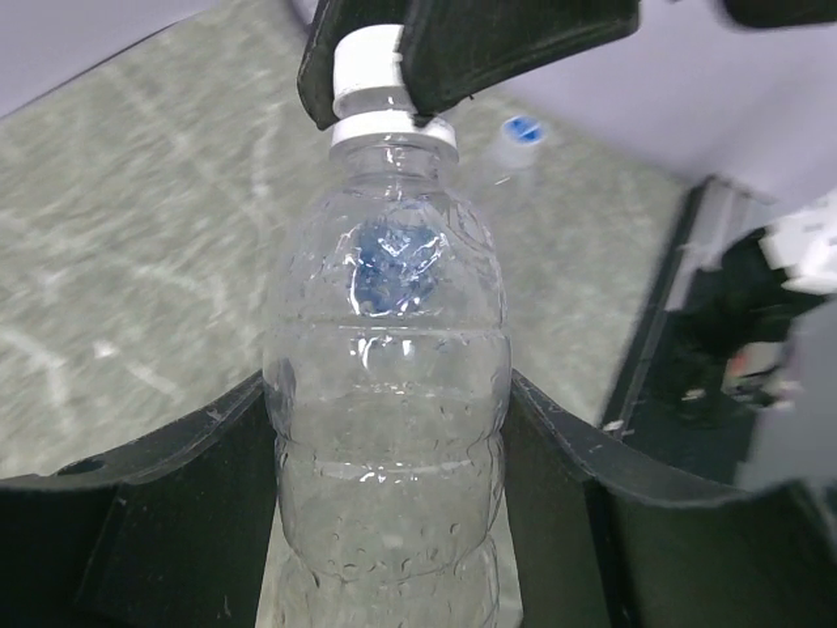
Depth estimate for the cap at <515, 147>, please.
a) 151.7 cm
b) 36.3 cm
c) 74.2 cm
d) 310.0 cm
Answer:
b
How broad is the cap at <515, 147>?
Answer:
3.2 cm
